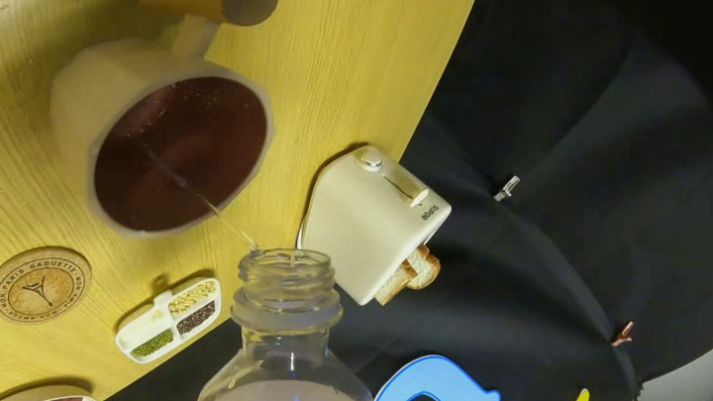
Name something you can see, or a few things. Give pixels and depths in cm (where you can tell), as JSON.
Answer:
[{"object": "cup", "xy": [163, 148]}, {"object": "bottle", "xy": [285, 399], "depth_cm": 7.6}]

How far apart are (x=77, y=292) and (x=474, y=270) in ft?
2.867

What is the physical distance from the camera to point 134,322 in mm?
272

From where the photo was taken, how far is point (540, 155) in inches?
35.94

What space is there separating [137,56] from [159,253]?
24.9 centimetres

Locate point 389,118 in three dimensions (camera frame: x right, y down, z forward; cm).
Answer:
(5.7, -15.2, 50.6)

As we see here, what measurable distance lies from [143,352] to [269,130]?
1.210 ft

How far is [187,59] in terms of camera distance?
3.80 inches

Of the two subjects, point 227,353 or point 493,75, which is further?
point 493,75

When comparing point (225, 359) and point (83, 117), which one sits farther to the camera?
point (225, 359)

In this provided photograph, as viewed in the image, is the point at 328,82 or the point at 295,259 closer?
the point at 295,259

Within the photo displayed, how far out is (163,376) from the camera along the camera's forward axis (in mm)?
445

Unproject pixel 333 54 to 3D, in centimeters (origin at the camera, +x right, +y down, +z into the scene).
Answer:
(-1.5, -17.6, 30.7)

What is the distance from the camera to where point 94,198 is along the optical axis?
8.3 cm

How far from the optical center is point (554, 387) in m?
0.662

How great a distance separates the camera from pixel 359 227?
15.98 inches

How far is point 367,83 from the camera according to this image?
0.394m

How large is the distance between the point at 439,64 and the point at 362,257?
0.415m
